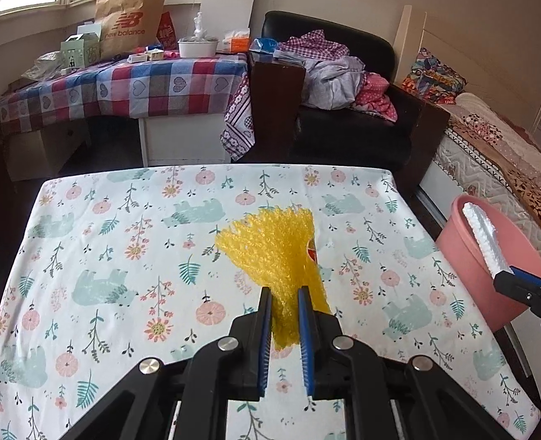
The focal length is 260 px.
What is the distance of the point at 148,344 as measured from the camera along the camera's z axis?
6.37 inches

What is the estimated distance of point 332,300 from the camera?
0.218 meters

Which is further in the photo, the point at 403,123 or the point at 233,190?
the point at 403,123

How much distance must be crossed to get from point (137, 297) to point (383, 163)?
1095mm

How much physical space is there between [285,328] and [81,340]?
170mm

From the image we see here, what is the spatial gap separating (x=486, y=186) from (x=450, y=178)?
0.225 m

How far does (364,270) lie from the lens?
24.7 cm

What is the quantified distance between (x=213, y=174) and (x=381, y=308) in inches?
9.56

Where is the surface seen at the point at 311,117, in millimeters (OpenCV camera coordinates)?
(150, -393, 917)

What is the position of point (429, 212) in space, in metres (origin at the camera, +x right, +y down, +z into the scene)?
(0.837, -0.045, 1.174)

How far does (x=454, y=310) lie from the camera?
0.214 m

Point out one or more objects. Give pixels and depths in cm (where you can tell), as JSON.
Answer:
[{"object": "bucket", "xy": [468, 273], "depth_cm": 25.2}, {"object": "yellow foam net sleeve", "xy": [276, 252]}, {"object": "styrofoam", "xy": [484, 240], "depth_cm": 17.0}, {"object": "checked side table", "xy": [121, 89], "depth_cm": 72.1}, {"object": "bed", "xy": [539, 181]}, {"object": "floral table", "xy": [121, 265], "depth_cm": 20.8}]

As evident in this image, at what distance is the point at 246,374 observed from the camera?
65mm

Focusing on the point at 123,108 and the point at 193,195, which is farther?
the point at 123,108

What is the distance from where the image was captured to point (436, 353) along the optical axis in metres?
0.178

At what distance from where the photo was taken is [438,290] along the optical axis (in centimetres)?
23.5

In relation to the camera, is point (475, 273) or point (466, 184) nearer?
point (475, 273)

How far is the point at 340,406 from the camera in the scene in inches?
5.71
